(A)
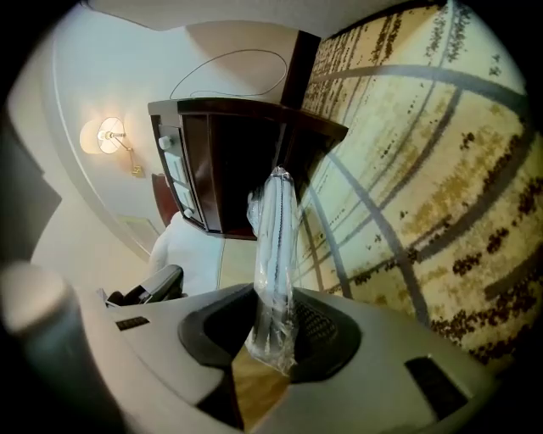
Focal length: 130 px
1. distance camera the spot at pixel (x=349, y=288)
Around 0.199 m
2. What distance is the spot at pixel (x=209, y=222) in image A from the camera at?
Around 0.490 m
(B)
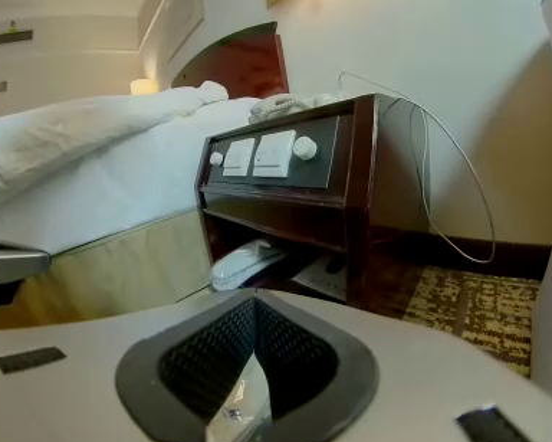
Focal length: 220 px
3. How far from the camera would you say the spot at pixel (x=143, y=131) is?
Around 0.493 m
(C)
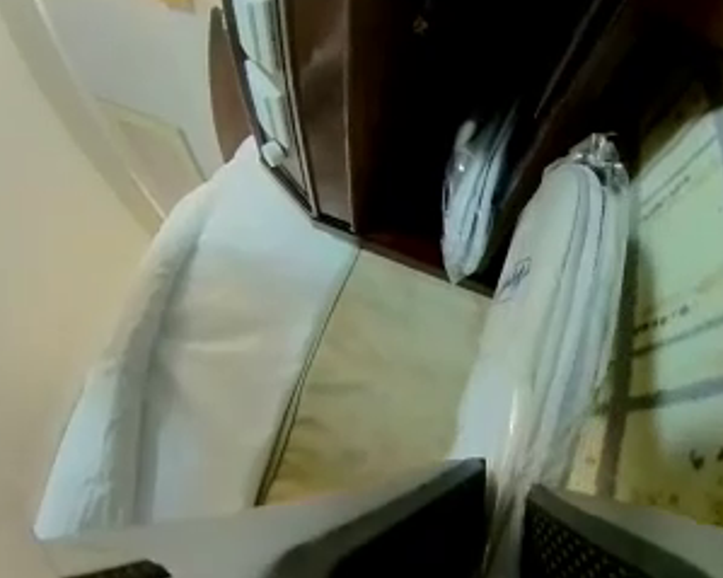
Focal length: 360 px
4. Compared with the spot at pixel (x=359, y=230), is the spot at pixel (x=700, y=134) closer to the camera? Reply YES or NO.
YES
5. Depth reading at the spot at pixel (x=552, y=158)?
Around 0.283 m
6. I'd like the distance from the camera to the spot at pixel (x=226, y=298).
Around 0.597 m
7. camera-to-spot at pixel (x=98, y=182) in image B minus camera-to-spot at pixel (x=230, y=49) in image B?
Around -0.520 m
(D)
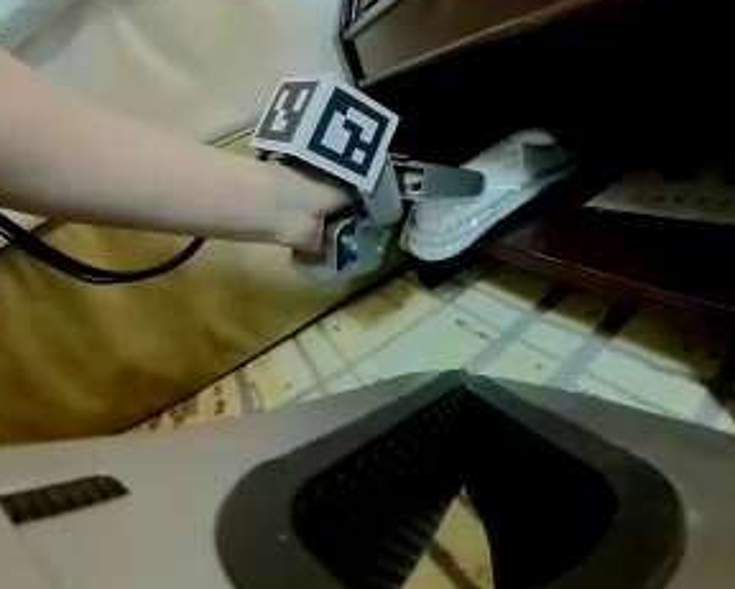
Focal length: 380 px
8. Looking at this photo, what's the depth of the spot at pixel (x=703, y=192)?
Around 0.253 m
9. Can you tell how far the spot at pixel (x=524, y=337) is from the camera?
Around 0.398 m
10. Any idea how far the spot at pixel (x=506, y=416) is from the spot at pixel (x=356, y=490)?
Around 0.038 m
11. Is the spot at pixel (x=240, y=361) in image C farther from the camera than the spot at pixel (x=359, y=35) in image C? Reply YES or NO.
YES
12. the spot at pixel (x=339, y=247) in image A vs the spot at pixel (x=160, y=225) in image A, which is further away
The spot at pixel (x=160, y=225) in image A
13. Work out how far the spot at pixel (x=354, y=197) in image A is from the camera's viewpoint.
Around 0.221 m
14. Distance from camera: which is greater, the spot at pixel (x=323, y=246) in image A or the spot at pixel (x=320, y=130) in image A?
The spot at pixel (x=323, y=246) in image A
